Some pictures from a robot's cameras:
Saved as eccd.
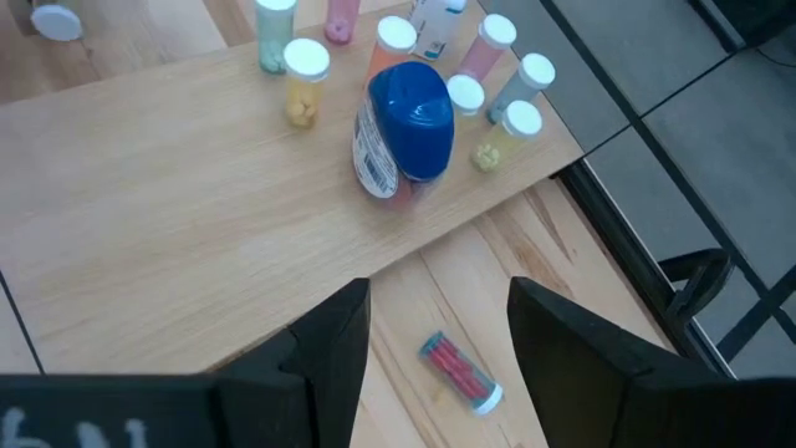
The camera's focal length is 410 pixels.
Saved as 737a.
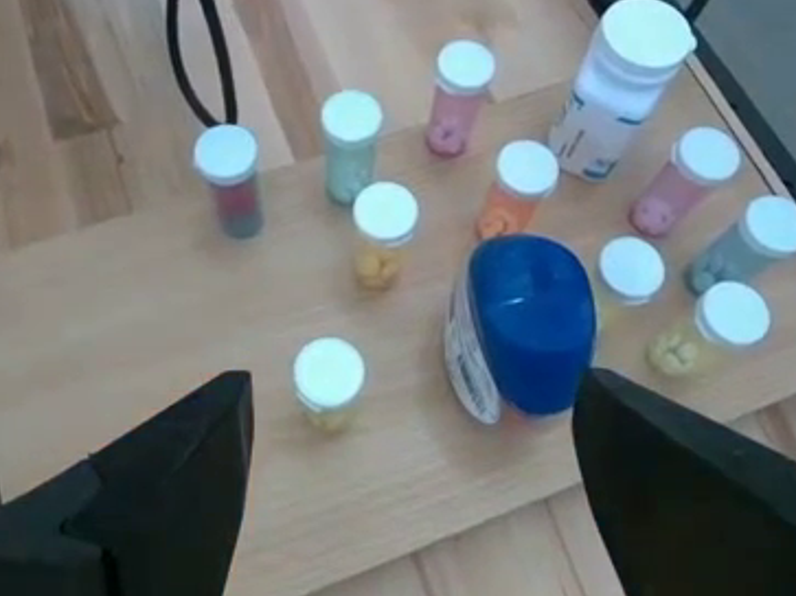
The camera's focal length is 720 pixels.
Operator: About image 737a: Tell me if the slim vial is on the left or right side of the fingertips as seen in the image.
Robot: left
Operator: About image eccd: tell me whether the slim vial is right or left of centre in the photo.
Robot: right
